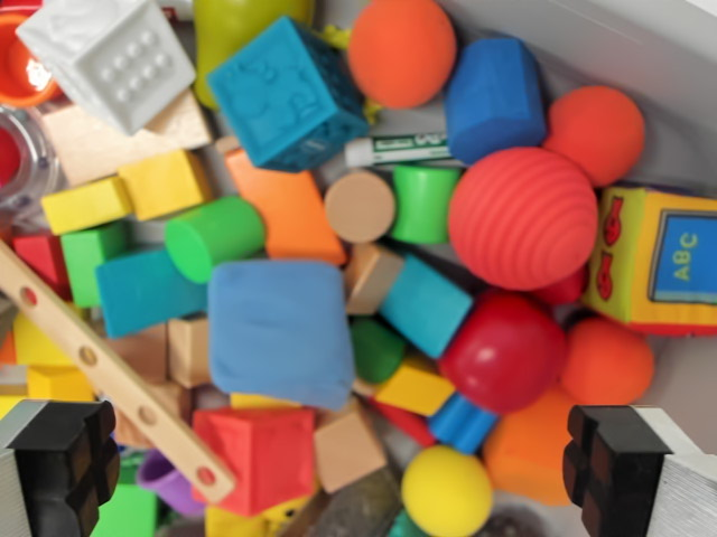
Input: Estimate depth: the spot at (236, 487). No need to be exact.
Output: 13 inches
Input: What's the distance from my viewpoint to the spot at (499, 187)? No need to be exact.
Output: 12 inches
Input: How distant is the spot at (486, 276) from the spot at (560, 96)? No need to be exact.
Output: 5 inches
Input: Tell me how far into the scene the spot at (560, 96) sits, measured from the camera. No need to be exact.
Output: 14 inches
